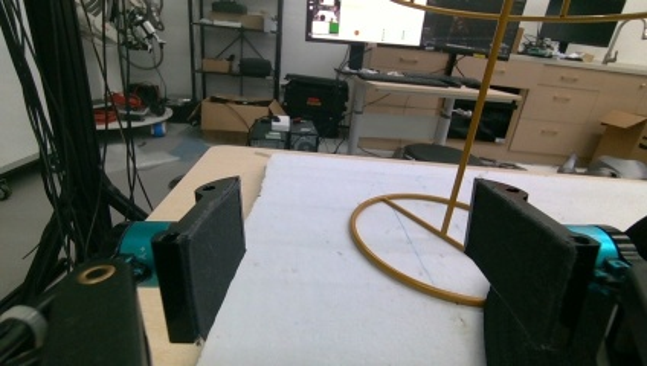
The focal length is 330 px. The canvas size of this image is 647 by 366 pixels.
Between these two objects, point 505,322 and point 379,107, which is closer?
point 505,322

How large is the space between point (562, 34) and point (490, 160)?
1193 millimetres

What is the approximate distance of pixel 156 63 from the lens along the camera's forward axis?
2.896 metres

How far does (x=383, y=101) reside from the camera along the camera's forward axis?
265.2cm

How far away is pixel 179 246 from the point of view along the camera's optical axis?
6.7cm

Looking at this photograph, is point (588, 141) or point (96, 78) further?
point (588, 141)

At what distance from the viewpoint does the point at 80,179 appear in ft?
3.076

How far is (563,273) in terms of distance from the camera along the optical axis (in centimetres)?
6.6

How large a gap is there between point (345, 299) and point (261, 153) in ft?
1.059

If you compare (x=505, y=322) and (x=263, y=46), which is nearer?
(x=505, y=322)

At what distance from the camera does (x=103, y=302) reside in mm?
53

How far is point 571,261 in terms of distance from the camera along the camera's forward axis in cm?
6.5

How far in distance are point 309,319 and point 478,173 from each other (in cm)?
37.3

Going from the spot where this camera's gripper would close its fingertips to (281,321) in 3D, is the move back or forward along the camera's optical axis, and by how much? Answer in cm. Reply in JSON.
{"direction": "forward", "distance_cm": 7.3}

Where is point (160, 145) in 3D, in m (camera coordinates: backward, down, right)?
(-2.354, -0.268, -1.160)

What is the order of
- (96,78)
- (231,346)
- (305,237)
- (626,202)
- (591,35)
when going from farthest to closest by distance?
(591,35), (96,78), (626,202), (305,237), (231,346)

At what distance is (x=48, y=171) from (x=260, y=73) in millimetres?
2223

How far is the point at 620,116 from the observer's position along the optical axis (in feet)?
8.319

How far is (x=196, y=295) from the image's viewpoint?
0.232 feet

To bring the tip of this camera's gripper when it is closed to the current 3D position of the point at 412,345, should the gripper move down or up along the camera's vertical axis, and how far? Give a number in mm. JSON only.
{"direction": "down", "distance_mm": 81}

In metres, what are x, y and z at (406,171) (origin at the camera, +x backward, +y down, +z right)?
(-0.440, -0.015, 0.110)

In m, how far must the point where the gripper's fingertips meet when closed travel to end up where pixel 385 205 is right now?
0.229

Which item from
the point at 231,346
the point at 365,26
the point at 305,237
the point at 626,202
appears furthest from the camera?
the point at 365,26

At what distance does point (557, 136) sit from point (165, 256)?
3.371 meters

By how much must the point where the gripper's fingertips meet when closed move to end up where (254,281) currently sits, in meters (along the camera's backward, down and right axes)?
(-0.101, 0.056, -0.055)

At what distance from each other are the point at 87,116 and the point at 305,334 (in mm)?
1037

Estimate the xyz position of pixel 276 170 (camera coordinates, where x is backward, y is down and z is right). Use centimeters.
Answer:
(-39.5, -1.6, -5.6)
